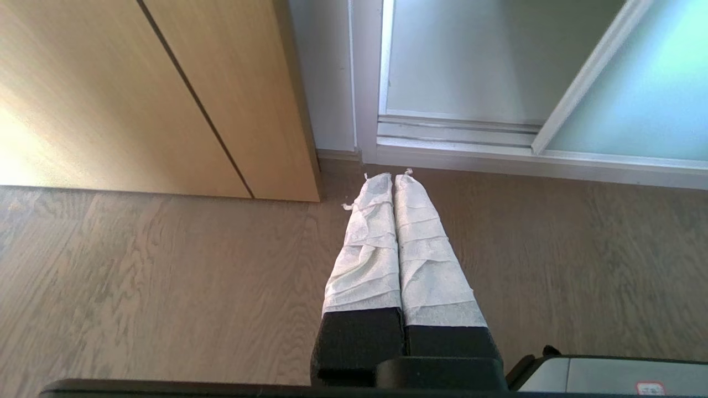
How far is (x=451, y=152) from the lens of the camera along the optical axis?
2.783 ft

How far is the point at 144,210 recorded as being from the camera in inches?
33.70

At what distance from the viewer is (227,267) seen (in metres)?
0.786

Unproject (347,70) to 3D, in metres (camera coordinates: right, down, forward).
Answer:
(-0.015, -0.236, 0.631)

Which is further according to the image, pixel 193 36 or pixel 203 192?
pixel 203 192

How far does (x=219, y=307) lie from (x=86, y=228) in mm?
395

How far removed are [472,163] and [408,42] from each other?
40.5cm

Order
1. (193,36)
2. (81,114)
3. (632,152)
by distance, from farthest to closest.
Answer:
(632,152)
(81,114)
(193,36)

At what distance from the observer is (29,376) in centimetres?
68.8

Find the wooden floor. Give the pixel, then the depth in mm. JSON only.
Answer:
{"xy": [165, 276], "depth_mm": 778}

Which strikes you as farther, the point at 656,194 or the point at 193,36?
the point at 656,194

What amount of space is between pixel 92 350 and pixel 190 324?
193mm

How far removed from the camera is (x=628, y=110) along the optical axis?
0.688 m

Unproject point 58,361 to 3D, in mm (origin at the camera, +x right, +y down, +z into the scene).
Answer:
(-582, 309, 699)

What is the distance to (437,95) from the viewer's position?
0.913 meters

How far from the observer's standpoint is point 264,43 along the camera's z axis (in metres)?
0.447

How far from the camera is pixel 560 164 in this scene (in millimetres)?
836

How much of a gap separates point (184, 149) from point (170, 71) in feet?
0.666
